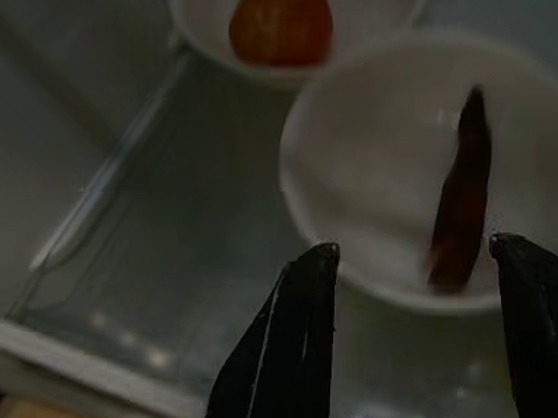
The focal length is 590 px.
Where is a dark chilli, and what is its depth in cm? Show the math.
Location: (460, 181)
Edges: (443, 186), (487, 195)
Size in pixels = sqrt((487 - 443)**2 + (195 - 186)**2) = 45 px
Actual size ~ 2.2 cm
Depth = focal length * actual size / size in pixels = 590 * 2.2 / 45 = 28.8 cm
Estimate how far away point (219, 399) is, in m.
0.071
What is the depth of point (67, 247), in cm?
30.4
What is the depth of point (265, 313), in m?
0.083
